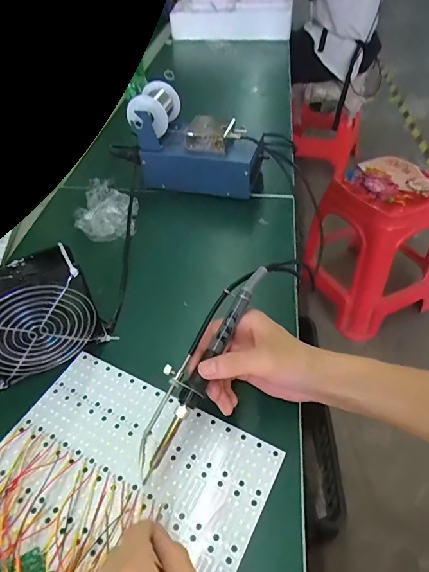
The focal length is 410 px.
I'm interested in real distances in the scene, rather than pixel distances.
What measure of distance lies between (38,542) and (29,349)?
0.169 meters

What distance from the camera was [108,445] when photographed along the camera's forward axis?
1.237ft

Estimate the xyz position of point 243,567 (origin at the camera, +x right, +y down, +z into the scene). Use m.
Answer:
(0.022, 0.212, 0.307)

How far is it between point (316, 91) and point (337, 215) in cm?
79.1

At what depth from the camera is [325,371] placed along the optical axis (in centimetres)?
37.5

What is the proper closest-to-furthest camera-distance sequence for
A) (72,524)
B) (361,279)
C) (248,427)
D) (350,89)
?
(72,524) → (248,427) → (361,279) → (350,89)

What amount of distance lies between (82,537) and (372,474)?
959 millimetres

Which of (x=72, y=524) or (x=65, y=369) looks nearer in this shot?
(x=72, y=524)

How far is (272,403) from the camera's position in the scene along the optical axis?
401 mm

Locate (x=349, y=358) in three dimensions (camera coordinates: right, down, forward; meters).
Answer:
(0.126, 0.068, 0.379)

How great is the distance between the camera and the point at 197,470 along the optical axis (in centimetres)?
35.8

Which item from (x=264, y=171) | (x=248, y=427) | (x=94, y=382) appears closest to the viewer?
(x=248, y=427)

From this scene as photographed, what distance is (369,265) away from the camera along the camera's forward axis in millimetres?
1260

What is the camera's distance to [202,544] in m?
0.319

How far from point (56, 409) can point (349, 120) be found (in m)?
1.751

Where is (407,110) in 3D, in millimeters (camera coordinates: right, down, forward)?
(1183, -1073, 2494)

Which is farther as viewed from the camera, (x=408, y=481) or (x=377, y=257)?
(x=377, y=257)

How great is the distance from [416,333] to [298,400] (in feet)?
3.964

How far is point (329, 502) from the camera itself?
955 millimetres

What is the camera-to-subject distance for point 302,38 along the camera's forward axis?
65.52 inches

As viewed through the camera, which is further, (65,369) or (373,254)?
(373,254)

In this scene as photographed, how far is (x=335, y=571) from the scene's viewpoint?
0.884 metres

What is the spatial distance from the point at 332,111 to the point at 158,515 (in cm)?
182.0
